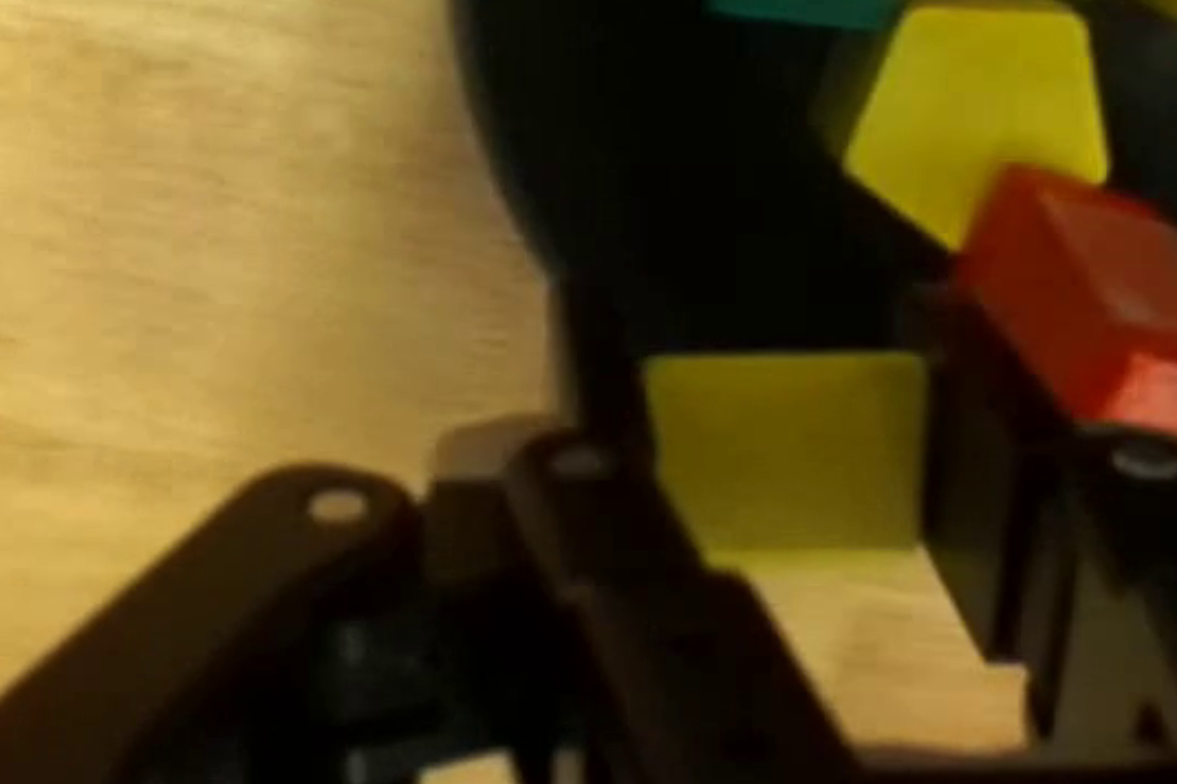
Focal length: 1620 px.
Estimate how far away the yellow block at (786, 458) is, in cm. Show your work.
True size ~ 1.9 cm
Opposite edges: (784, 355), (788, 556)
Size in pixels = sqrt((788 - 784)**2 + (556 - 355)**2) = 201 px
Depth = focal length * true size / size in pixels = 1620 * 1.9 / 201 = 15.3 cm
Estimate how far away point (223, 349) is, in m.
0.297
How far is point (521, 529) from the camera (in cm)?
11.9
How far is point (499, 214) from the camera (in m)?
0.289
